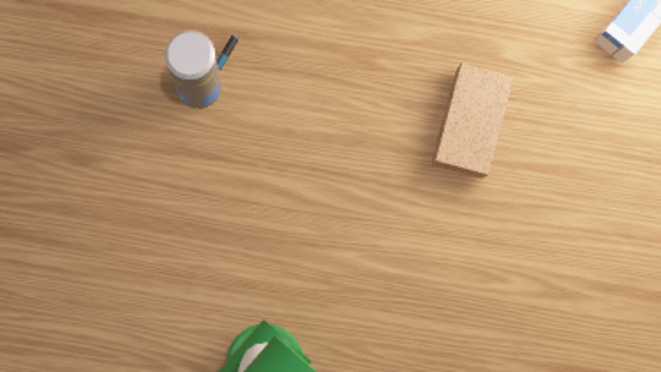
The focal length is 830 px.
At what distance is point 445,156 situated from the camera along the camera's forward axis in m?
0.996

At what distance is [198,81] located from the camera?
89.7cm

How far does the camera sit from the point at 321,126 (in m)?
1.019

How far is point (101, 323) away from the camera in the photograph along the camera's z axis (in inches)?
37.85

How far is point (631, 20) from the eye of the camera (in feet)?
3.379
